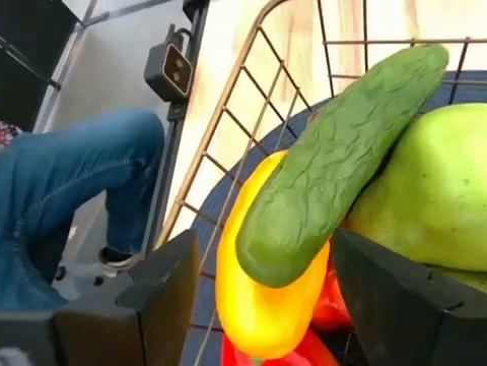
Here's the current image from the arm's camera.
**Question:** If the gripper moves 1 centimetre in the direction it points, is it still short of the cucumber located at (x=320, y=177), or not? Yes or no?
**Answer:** Yes

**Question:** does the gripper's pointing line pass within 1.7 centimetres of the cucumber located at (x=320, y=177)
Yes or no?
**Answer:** No

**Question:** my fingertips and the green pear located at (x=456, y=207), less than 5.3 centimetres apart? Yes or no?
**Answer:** No

